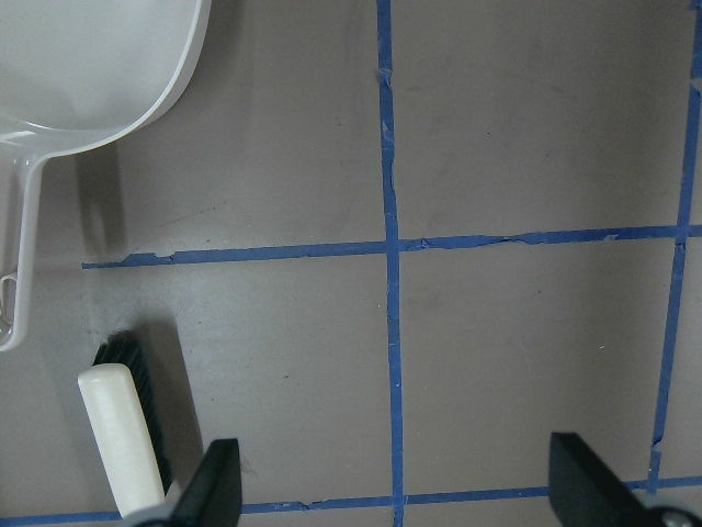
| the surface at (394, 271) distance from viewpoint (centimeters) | 41.9 |
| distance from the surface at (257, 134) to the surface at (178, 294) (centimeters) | 14.6 |
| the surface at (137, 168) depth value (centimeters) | 39.5 |
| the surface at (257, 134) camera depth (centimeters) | 39.0 |
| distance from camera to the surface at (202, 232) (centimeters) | 40.8 |
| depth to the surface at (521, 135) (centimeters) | 39.5 |
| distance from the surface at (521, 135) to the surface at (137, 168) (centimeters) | 29.8 |
